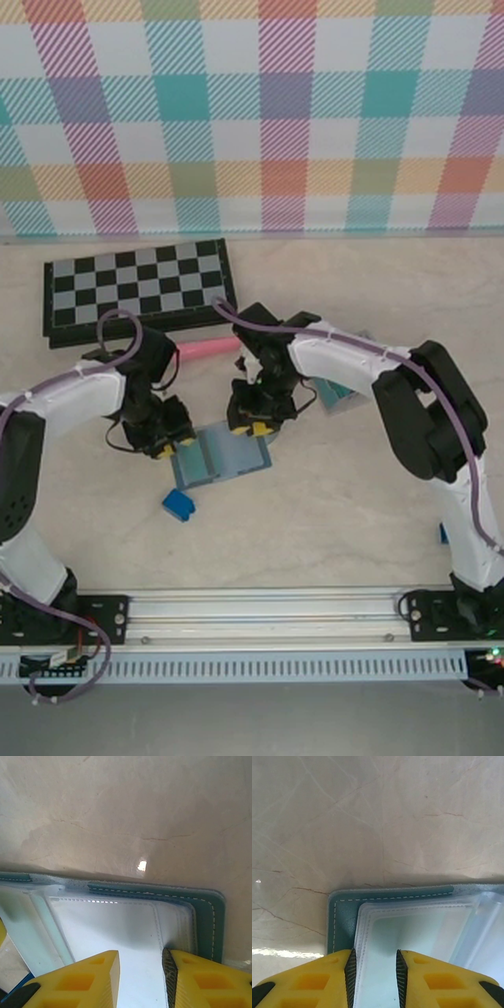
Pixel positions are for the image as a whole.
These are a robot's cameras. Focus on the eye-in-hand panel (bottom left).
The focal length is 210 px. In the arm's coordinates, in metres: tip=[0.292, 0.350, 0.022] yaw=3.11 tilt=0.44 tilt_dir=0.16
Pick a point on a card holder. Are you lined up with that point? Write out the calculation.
Card holder: pixel (205, 914)
Going straight down, the gripper lands at: (144, 957)
Gap right in the picture ≈ 0.022 m
Gap up in the picture ≈ 0.030 m
Picture right, in the arm's axes = (cos(yaw), sin(yaw)) = (cos(3.11), sin(3.11)) = (-1.000, 0.032)
Picture up, in the arm's axes = (-sin(yaw), cos(yaw)) = (-0.032, -1.000)
Move = gap right × picture right + gap up × picture up = 0.022 × (-1.000, 0.032) + 0.030 × (-0.032, -1.000) = (-0.023, -0.029) m
Target = tip + move = (0.292, 0.350) + (-0.023, -0.029) = (0.269, 0.321) m
Distance to move = √((-0.023)² + (-0.029)²) = 0.037 m
Lined up (within 0.02 m)? 0.037 ≥ 0.02, so no
